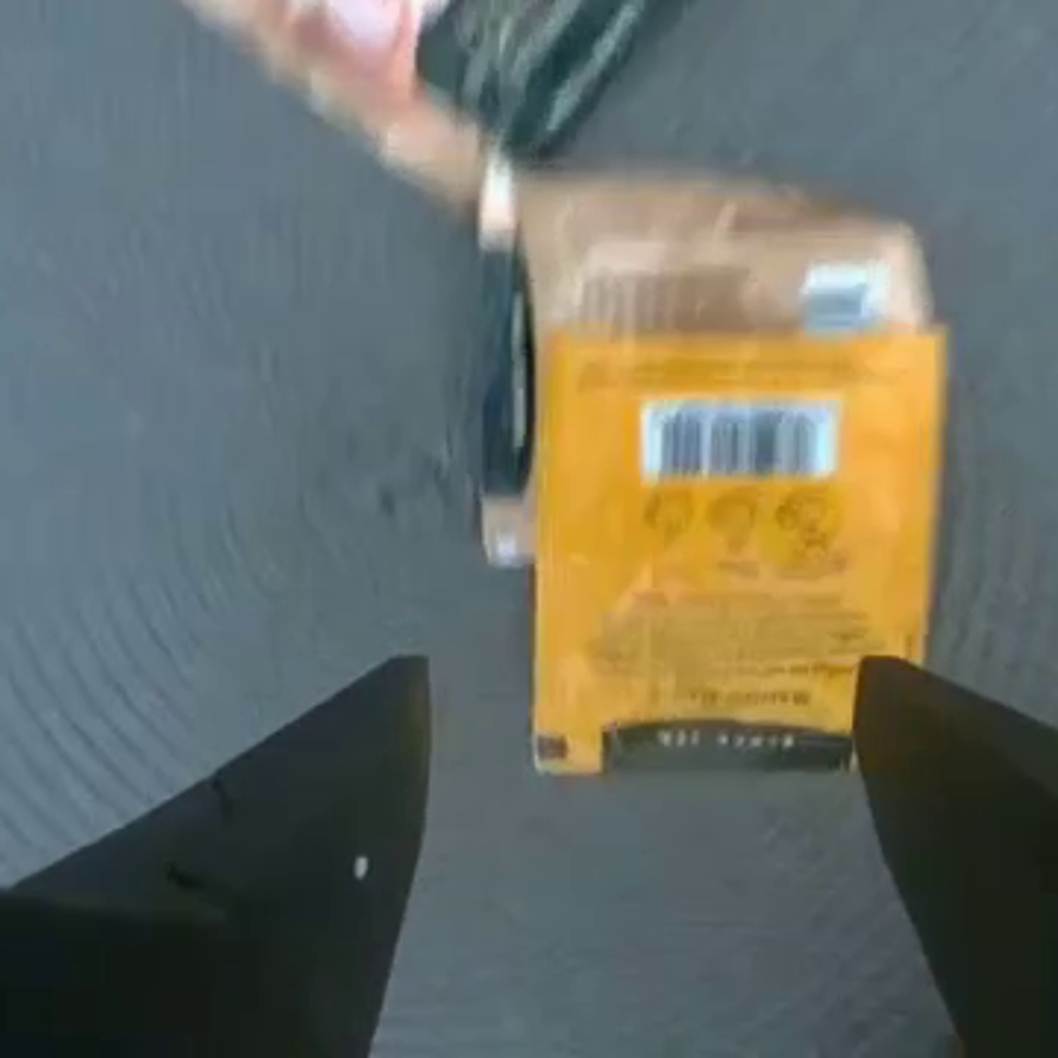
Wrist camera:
breadth of the yellow packet ... 6.5 centimetres.
the yellow packet z distance from camera ... 15.2 centimetres.
